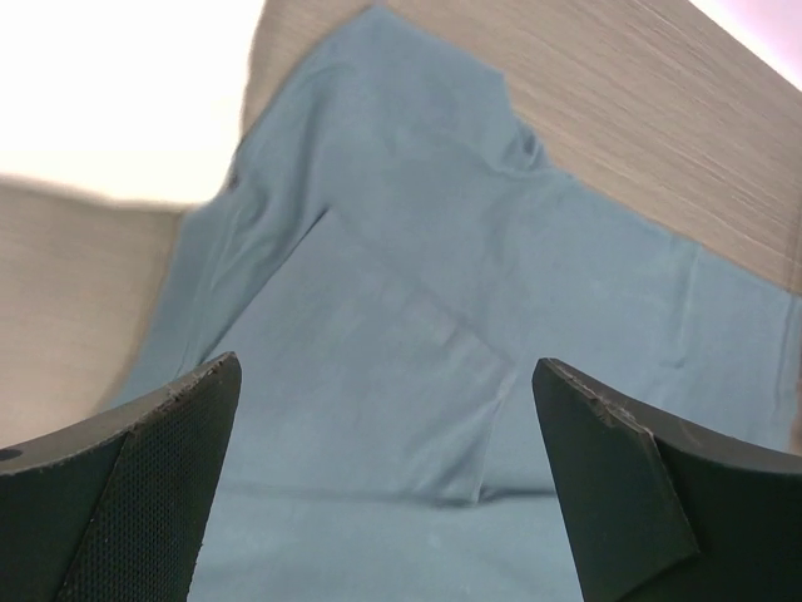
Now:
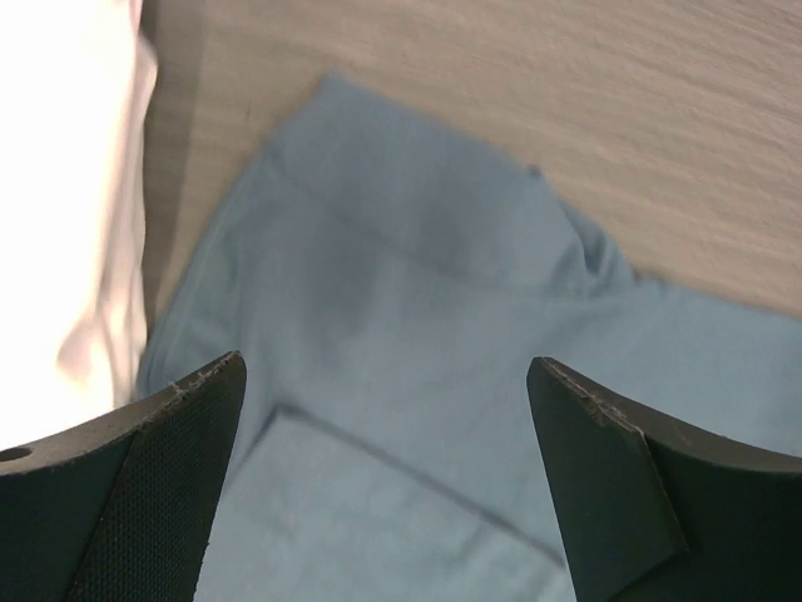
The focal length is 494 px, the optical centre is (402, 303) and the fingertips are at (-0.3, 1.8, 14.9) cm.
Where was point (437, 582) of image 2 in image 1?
[426, 368]
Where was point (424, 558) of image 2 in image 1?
[417, 347]
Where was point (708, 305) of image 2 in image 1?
[595, 194]
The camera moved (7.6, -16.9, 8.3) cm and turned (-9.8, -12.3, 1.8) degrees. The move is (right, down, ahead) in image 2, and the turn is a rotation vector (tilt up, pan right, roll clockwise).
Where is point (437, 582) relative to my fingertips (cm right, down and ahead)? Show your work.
Match in image 1: (426, 368)
Lens distortion: small
With the camera's turn undone = (426, 368) rotated by (9.8, 12.3, -1.8) degrees = (536, 281)
Disparity in y = 281 - 582 = -301 px
Pixels from centre = 281 - 303 = -22 px
Depth = (focal length × move down - pixels from centre × move ahead) / disparity = (494 × (-16.9) - (-22) × 8.3) / (-301) = (-8348.6 - (-182.6)) / (-301) = -8166 / (-301) = 27.1 cm
Right of the camera ≈ 2.0 cm
Down from the camera ≈ 15.5 cm
From the fingertips = (right, down, depth) - fingertips = (2.0, 15.5, 27.1) - (-0.3, 1.8, 14.9) = (2.3, 13.7, 12.2) cm
Is that point where the fingertips would close? no
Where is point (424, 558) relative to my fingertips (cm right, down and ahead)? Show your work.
Match in image 1: (417, 347)
Lens distortion: small
With the camera's turn undone = (417, 347) rotated by (9.8, 12.3, -1.8) degrees = (526, 260)
Disparity in y = 260 - 558 = -298 px
Pixels from centre = 260 - 303 = -43 px
Depth = (focal length × move down - pixels from centre × move ahead) / disparity = (494 × (-16.9) - (-43) × 8.3) / (-298) = (-8348.6 - (-356.9)) / (-298) = -7991.7 / (-298) = 26.8 cm
Right of the camera ≈ 1.2 cm
Down from the camera ≈ 14.0 cm
From the fingertips = (right, down, depth) - fingertips = (1.2, 14.0, 26.8) - (-0.3, 1.8, 14.9) = (1.5, 12.2, 11.9) cm
Is that point where the fingertips would close? no
